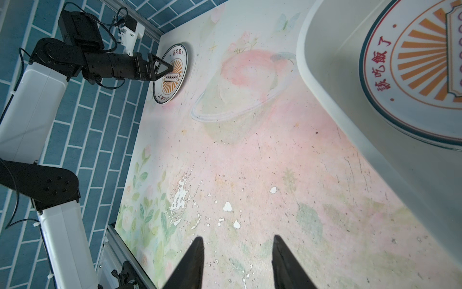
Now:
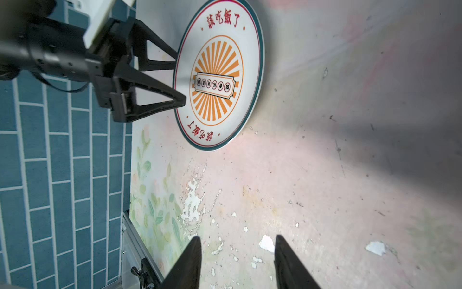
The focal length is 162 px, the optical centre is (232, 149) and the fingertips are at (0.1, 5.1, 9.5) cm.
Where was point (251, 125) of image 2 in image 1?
[222, 139]
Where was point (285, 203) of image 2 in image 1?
[237, 179]
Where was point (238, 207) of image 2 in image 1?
[212, 189]
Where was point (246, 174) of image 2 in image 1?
[217, 167]
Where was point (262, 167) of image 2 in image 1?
[226, 161]
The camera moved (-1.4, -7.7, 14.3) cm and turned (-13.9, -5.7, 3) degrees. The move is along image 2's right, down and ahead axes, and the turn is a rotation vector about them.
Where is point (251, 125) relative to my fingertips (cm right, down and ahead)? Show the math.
Match in image 1: (222, 139)
Lens distortion: small
Without the rotation = (222, 139) rotated by (13.9, 5.7, -3) degrees = (237, 98)
Shift in y = 98 - 125 = -27 px
Pixels from centre = 98 - 149 = -51 px
Depth = (focal length * move down - pixels from centre * move ahead) / shift = (162 * (-7.7) - (-51) * 14.3) / (-27) = (-1247.4 - (-729.3)) / (-27) = -518.1 / (-27) = 19.2 cm
Right of the camera ≈ 2.3 cm
Down from the camera ≈ -2.6 cm
From the fingertips = (right, down, depth) - fingertips = (2.3, -2.6, 19.2) - (0.1, 5.1, 9.5) = (2.2, -7.7, 9.7) cm
If I closed now, would that point be between the fingertips? no
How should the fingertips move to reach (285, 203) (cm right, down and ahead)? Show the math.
Match in image 1: (237, 179)
Lens distortion: small
Without the rotation = (237, 179) rotated by (13.9, 5.7, -3) degrees = (254, 139)
Shift in y = 139 - 203 = -64 px
Pixels from centre = 139 - 149 = -10 px
Depth = (focal length * move down - pixels from centre * move ahead) / shift = (162 * (-7.7) - (-10) * 14.3) / (-64) = (-1247.4 - (-143)) / (-64) = -1104.4 / (-64) = 17.3 cm
Right of the camera ≈ 5.6 cm
Down from the camera ≈ 5.4 cm
From the fingertips = (right, down, depth) - fingertips = (5.6, 5.4, 17.3) - (0.1, 5.1, 9.5) = (5.5, 0.3, 7.8) cm
If I closed now, would that point be between the fingertips? no
